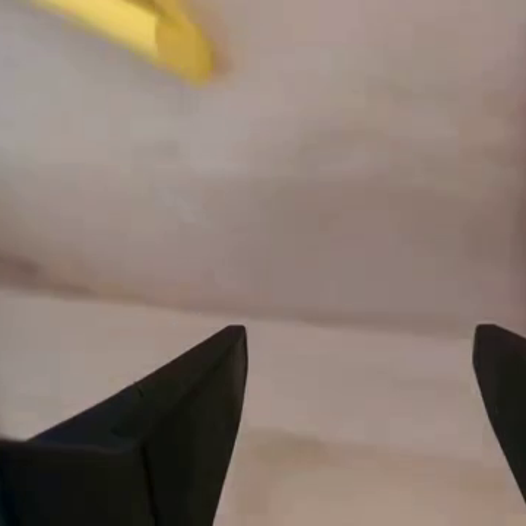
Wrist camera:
Am I supposed to move up or down in my camera frame to point at the yellow marker at column 154, row 28?

I'd say up.

How much do the fingers need to go left or right to get in line with the yellow marker at column 154, row 28?

Close to 54 millimetres left.

How far does the hand have to reach forward to get level with the yellow marker at column 154, row 28?

I'd say 40 millimetres.

